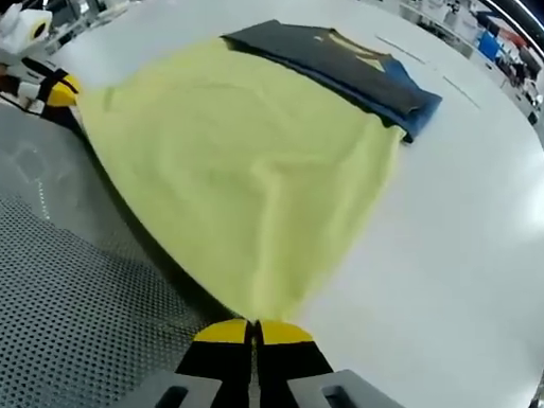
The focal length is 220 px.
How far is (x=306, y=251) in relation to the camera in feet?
0.465

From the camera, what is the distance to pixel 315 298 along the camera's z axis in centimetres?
13.7

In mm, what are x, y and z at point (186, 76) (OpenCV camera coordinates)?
(-108, -171, 247)

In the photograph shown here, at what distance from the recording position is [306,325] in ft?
0.423

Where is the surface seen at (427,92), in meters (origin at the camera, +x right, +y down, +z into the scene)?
(0.237, -0.172, 0.248)

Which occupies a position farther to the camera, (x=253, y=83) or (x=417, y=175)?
(x=253, y=83)

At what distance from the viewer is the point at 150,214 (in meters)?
0.154

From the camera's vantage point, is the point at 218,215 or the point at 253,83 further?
the point at 253,83

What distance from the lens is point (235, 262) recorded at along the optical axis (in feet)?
0.437

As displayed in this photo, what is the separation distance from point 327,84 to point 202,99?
14.6 centimetres

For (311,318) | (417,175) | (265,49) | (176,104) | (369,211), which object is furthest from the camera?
(265,49)

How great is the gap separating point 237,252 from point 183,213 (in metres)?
0.050

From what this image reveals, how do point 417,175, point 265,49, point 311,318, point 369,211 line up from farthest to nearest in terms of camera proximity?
point 265,49 > point 417,175 > point 369,211 > point 311,318

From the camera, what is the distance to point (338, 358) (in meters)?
0.118

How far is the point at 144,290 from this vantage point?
0.440 feet

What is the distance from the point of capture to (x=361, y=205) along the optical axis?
0.163 metres

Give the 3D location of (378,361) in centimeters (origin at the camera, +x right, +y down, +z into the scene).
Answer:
(7.7, 10.7, 11.5)

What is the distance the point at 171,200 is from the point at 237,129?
0.088 m

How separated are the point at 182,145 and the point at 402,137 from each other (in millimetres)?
218

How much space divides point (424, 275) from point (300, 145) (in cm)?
15.0

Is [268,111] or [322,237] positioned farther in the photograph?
[268,111]

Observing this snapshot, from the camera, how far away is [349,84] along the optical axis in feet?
0.785

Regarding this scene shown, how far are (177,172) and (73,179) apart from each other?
15.0 cm
